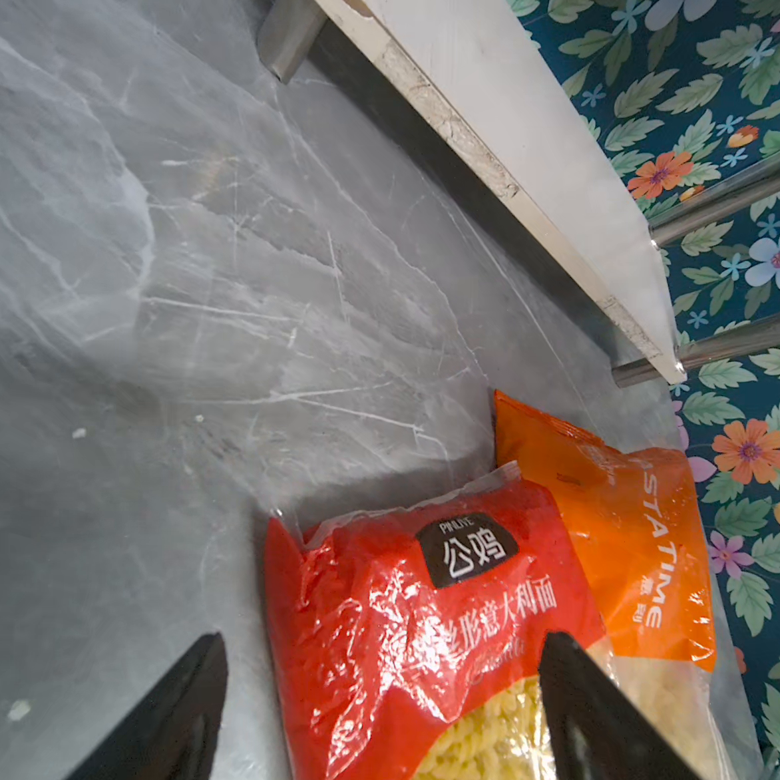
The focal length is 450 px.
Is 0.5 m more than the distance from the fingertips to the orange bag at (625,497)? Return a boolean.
true
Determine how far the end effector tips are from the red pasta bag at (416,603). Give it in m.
0.07
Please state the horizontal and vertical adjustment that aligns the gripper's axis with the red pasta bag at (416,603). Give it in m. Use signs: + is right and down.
(0.01, 0.05)
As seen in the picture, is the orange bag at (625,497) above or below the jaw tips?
above
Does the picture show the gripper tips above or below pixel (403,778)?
above
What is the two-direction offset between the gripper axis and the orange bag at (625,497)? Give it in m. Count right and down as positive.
(0.15, 0.10)
